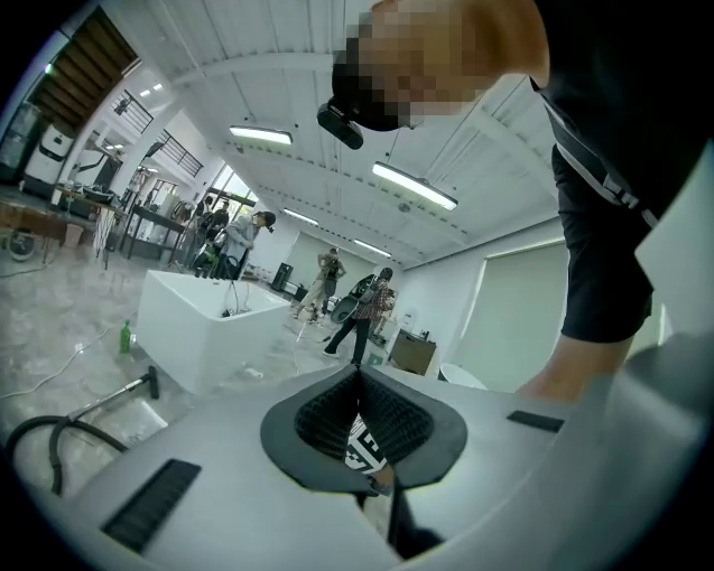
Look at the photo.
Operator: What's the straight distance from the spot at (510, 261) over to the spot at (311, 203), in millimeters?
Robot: 4835
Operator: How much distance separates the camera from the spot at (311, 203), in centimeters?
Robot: 451.6
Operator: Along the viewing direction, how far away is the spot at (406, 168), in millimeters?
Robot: 2096
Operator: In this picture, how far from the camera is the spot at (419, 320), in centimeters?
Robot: 394.2
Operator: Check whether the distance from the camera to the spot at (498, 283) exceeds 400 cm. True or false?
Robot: False
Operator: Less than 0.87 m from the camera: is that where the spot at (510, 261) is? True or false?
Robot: False
